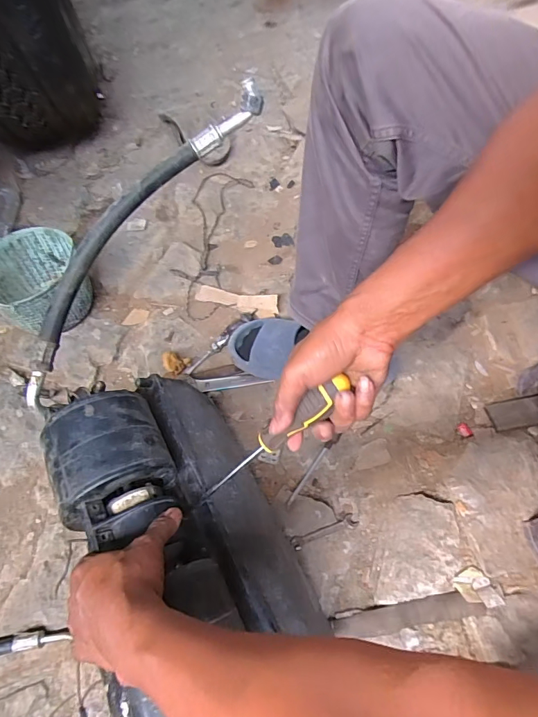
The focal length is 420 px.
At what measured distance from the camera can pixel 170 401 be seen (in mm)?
550

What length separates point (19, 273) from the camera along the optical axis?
0.825 metres

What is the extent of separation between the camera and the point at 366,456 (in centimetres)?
69.5

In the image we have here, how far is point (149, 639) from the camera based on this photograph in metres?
0.260

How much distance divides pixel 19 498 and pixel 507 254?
0.749 meters

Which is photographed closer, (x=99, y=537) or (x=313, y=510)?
(x=99, y=537)

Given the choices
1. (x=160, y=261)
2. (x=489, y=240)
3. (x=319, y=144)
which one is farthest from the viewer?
(x=160, y=261)

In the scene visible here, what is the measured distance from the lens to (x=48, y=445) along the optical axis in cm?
45.7

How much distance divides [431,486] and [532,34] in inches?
22.36

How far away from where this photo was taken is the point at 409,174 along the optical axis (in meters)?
0.404

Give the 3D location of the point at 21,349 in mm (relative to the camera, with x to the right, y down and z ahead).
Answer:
(-464, -16, 796)

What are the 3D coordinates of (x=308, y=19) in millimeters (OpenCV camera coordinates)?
(122, -1039, 1297)

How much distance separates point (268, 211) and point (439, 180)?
0.617 m

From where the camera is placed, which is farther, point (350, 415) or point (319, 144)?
point (319, 144)

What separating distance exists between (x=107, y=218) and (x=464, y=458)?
0.622 meters

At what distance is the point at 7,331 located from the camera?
818 millimetres

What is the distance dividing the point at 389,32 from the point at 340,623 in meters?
0.671

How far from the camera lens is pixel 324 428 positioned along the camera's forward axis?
38.4 centimetres

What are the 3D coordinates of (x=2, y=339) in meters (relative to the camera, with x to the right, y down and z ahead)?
(-0.510, -0.037, 0.812)

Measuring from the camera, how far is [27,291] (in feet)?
2.792

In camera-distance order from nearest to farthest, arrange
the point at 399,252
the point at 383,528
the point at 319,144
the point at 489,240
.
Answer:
the point at 489,240 < the point at 399,252 < the point at 319,144 < the point at 383,528

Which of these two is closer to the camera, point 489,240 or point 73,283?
point 489,240

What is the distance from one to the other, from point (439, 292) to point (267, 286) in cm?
55.1
